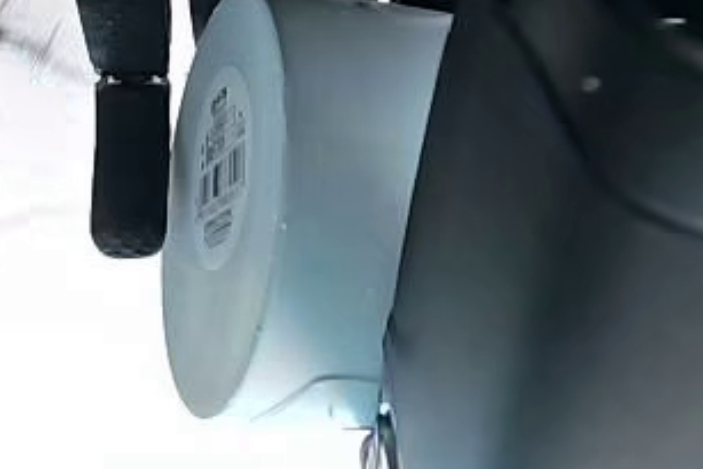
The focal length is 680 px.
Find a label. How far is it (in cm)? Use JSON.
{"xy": [220, 152], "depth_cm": 10.8}
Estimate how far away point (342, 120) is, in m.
0.085
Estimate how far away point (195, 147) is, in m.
0.124
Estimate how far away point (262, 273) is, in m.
0.085
